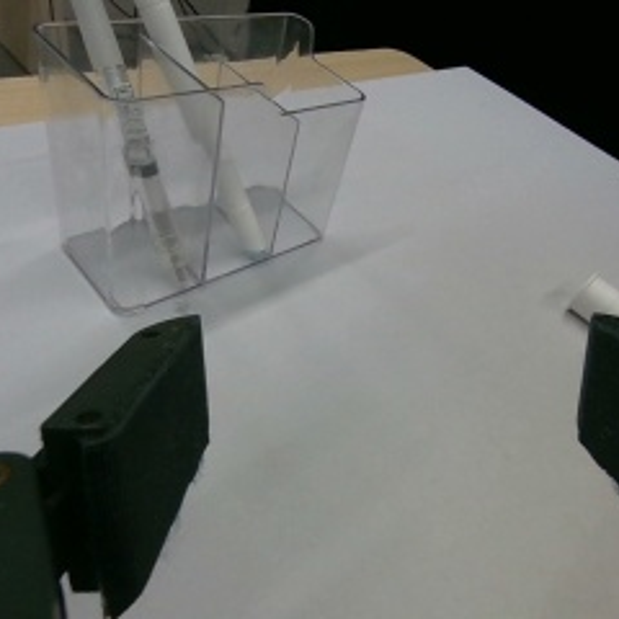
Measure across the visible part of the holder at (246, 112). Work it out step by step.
True size ≈ 13.5 cm
Edge pixels: (53, 171), (353, 136)
Size in the image = √((353 − 53)² + (171 − 136)²) = 302 px
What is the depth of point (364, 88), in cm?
48.8
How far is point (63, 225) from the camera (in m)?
0.25
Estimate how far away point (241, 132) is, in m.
0.22
